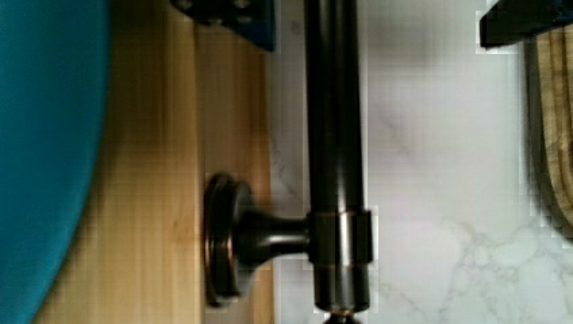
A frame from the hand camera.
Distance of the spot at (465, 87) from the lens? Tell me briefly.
Along the camera's viewing axis, the spot at (465, 87) is 23.9 cm out.

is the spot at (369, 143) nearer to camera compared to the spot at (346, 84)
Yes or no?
no

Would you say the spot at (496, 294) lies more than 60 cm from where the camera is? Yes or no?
no

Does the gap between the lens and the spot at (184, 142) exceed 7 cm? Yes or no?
yes

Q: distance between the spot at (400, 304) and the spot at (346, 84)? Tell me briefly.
The distance from the spot at (400, 304) to the spot at (346, 84) is 14.4 cm.

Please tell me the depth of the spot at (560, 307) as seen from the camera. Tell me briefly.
The spot at (560, 307) has a depth from the camera of 22.8 cm.

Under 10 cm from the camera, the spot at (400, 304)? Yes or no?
no

